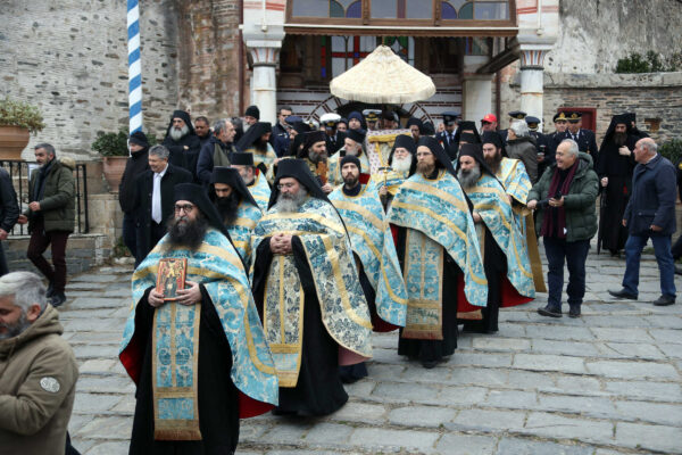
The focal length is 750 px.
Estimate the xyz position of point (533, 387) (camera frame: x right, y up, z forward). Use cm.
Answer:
(154, -127, 596)

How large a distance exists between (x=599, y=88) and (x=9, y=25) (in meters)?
15.9

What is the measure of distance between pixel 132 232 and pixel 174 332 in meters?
5.02

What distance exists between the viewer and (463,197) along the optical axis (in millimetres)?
6766

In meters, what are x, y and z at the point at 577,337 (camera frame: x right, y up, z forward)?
(2.37, -1.10, 7.47)

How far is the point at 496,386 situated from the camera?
19.7 feet

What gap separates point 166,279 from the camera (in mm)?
4383

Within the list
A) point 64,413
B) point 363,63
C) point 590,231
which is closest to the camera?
point 64,413

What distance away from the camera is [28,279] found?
3.22 meters

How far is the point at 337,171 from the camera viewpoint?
9258 mm

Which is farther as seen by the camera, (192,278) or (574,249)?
(574,249)

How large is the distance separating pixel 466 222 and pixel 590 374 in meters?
1.67

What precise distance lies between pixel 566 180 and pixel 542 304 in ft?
5.74

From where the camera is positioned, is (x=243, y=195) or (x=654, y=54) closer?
(x=243, y=195)

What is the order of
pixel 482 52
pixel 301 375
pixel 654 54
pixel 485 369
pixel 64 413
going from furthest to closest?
pixel 654 54, pixel 482 52, pixel 485 369, pixel 301 375, pixel 64 413

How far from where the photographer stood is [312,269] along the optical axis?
5379 mm

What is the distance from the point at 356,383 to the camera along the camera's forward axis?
241 inches

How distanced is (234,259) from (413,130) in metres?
6.36

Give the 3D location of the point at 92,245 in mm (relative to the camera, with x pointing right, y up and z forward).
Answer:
(-3823, -271, 11500)

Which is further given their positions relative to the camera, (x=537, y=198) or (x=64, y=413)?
(x=537, y=198)

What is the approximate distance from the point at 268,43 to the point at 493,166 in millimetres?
7797

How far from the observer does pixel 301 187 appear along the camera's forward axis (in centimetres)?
546

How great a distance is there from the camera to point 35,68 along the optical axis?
62.8ft
